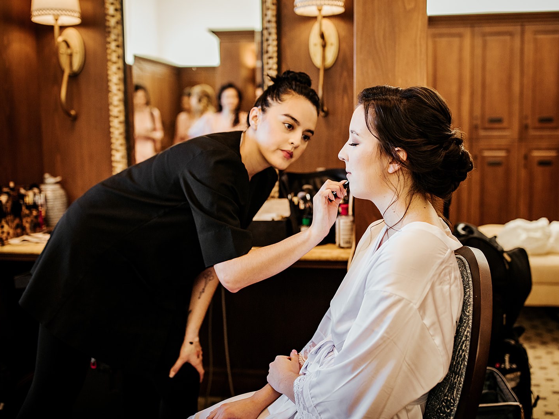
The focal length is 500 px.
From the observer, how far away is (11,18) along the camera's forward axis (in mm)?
2416

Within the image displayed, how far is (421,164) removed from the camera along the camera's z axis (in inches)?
43.0

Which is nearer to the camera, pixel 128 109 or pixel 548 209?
pixel 128 109

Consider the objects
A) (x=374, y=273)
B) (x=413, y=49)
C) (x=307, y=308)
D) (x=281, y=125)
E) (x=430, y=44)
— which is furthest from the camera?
(x=430, y=44)

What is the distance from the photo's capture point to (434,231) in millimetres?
1024

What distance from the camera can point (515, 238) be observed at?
10.8 feet

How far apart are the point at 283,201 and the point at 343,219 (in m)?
0.43

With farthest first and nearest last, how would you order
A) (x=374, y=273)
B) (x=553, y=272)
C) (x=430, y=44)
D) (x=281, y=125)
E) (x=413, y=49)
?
(x=430, y=44), (x=553, y=272), (x=413, y=49), (x=281, y=125), (x=374, y=273)

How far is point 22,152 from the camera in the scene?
2.51 meters

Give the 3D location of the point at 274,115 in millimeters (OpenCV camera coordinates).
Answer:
(-15, -276, 1479)

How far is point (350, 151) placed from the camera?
1.17 meters

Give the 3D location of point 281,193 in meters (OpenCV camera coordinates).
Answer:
(0.01, -0.08, 2.50)

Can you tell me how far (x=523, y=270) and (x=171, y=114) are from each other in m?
1.85

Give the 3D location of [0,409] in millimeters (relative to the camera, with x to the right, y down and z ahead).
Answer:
(-1170, 840, 2115)

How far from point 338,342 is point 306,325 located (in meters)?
1.24

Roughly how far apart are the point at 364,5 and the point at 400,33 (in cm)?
16

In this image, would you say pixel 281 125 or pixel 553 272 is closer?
pixel 281 125

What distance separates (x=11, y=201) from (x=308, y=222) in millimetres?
1385

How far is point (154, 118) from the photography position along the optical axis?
2.62 m

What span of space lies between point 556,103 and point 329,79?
3.37 metres

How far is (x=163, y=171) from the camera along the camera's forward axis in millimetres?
1457

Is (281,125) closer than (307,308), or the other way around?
(281,125)

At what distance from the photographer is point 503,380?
72.3 inches
